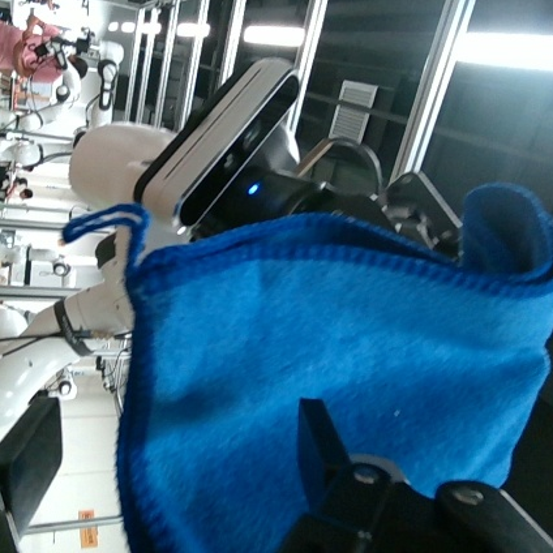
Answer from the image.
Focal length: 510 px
Quick sanity check: is the towel at column 338, row 318 closer than 31 millimetres to the end effector tips?
Answer: Nope.
